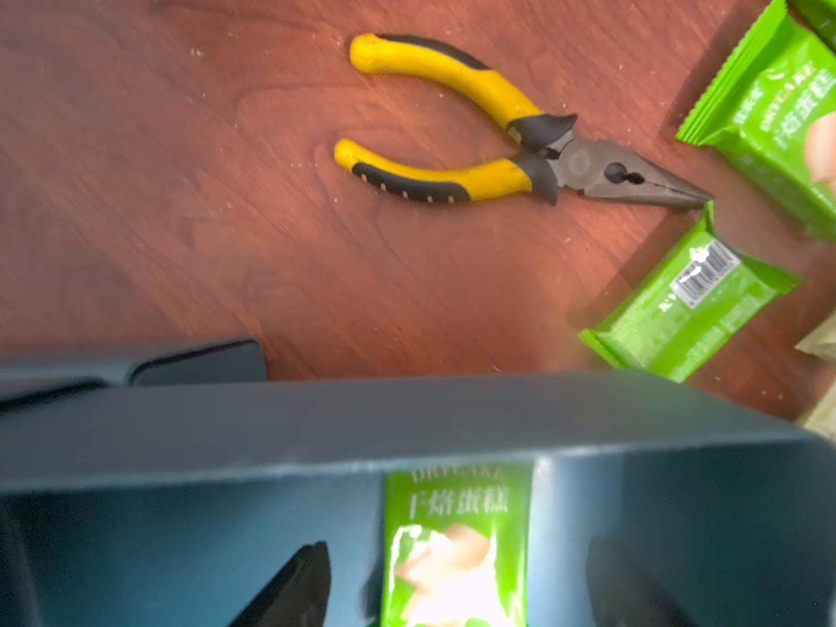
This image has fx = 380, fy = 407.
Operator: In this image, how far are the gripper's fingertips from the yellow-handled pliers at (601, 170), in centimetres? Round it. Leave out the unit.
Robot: 14
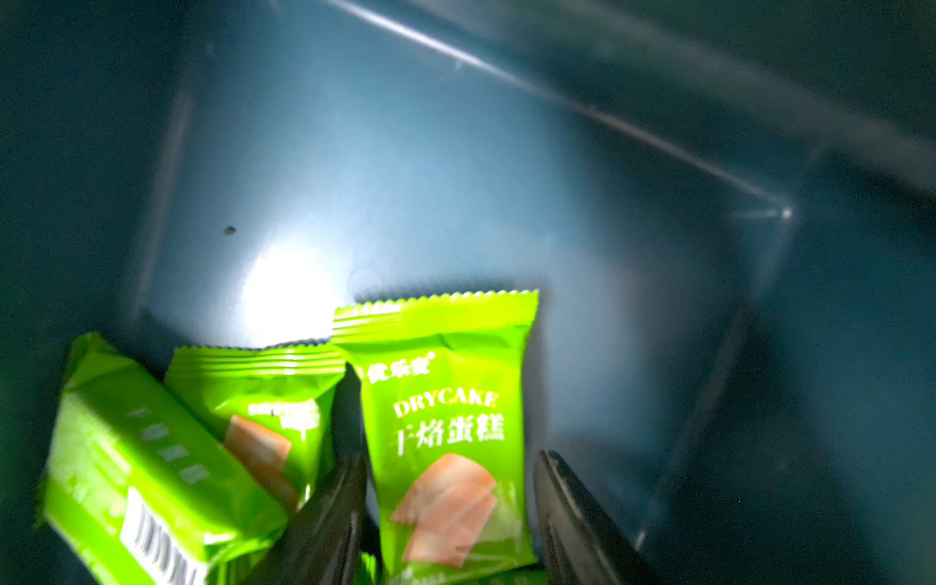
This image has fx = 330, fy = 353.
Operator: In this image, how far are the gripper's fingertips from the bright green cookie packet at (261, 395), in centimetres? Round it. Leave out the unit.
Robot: 6
